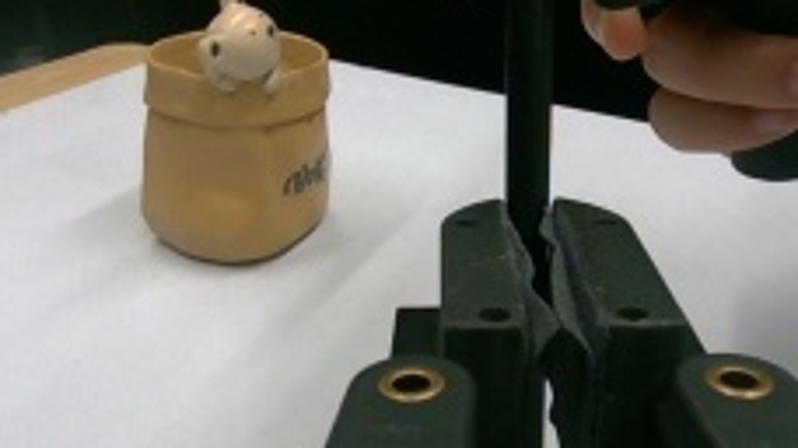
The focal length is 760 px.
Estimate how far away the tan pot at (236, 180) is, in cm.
30.1
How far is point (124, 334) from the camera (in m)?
0.274
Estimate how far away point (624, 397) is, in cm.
7.6
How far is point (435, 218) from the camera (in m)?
0.372
